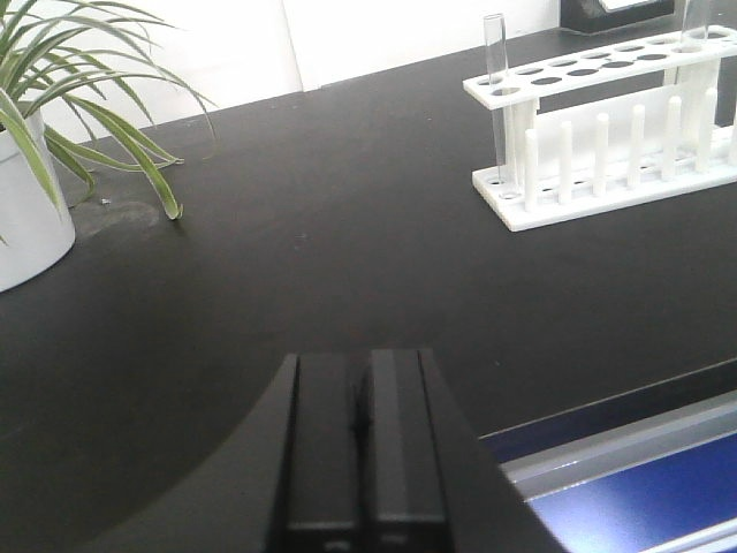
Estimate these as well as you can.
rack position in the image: [600, 150]
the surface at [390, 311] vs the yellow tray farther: Not in view
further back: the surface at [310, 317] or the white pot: The white pot
